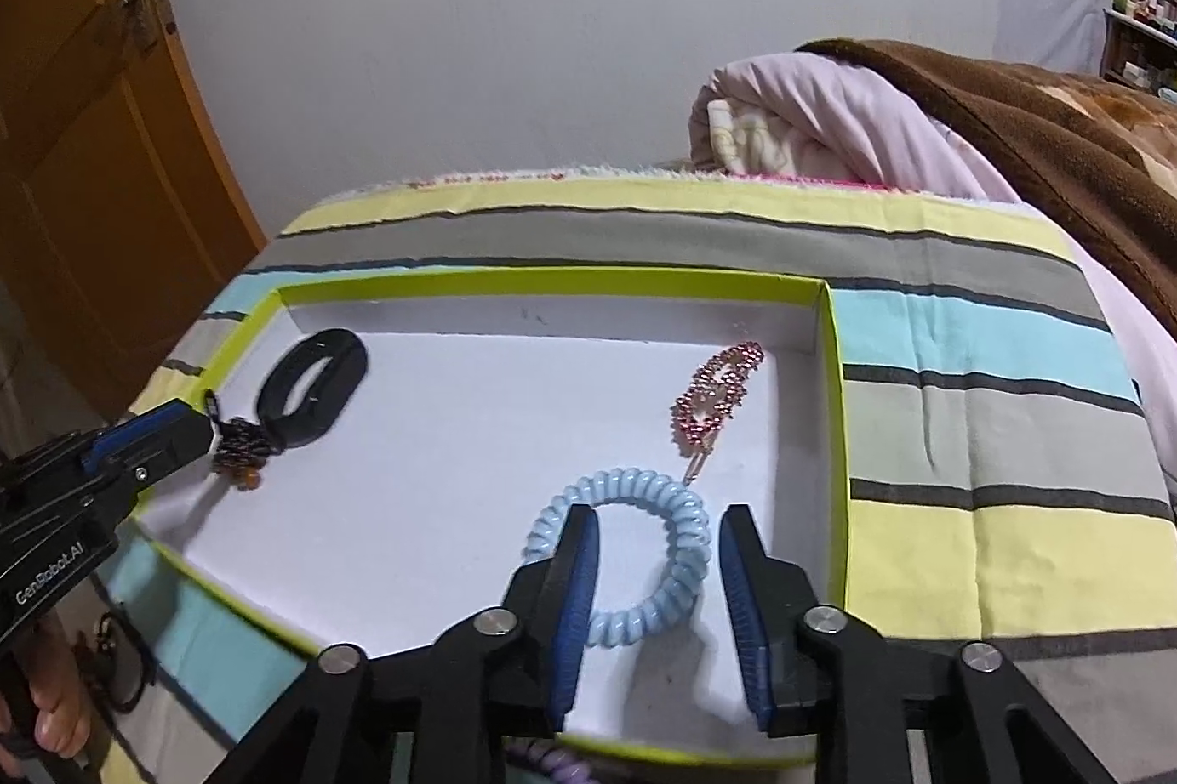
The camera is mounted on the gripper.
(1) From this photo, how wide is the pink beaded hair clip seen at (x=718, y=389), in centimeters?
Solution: Best guess: 1.9 centimeters.
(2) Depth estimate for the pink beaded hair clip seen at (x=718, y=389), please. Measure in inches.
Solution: Its depth is about 7.2 inches.
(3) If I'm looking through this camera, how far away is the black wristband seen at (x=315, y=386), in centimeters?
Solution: Depth: 18.9 centimeters.
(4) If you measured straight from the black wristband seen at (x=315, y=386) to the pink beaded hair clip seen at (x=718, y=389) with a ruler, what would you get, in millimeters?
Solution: Approximately 167 millimeters.
